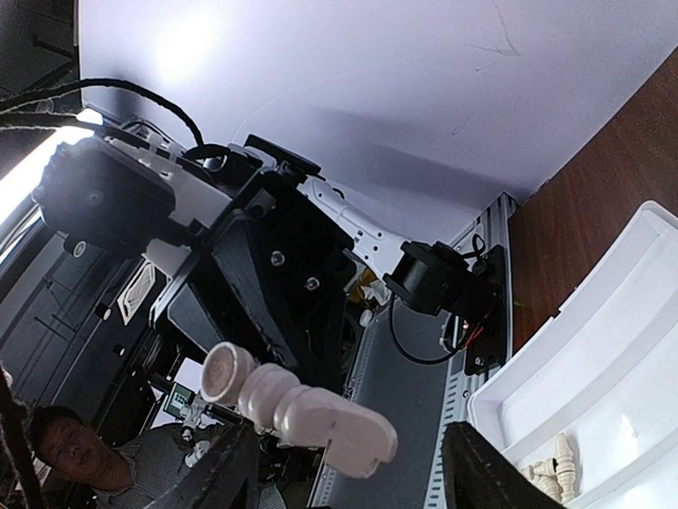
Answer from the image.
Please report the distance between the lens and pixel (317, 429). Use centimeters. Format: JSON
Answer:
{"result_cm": 7.8}
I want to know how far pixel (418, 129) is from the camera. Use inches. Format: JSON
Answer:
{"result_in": 21.6}
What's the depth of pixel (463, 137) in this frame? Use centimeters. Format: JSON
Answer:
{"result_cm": 53.2}
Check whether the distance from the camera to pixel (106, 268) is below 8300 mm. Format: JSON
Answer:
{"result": true}
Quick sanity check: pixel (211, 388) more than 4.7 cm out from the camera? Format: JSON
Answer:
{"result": true}
